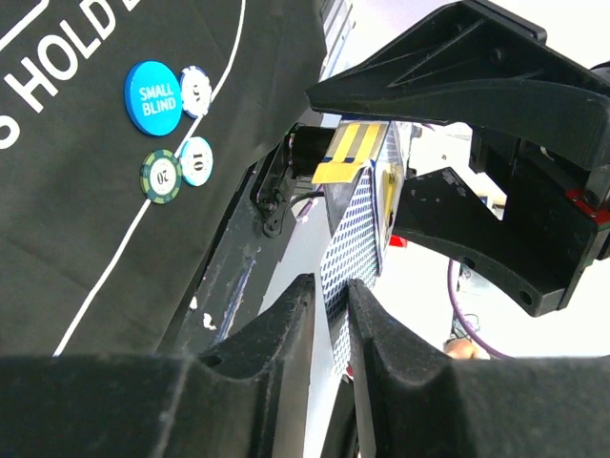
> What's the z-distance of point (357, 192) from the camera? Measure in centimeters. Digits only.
14.2
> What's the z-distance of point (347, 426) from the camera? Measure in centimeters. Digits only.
101.3
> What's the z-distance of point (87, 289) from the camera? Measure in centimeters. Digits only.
27.0
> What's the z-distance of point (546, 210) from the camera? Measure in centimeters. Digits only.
17.1
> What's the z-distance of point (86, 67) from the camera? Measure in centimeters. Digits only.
25.1
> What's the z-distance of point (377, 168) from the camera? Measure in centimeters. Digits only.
15.7
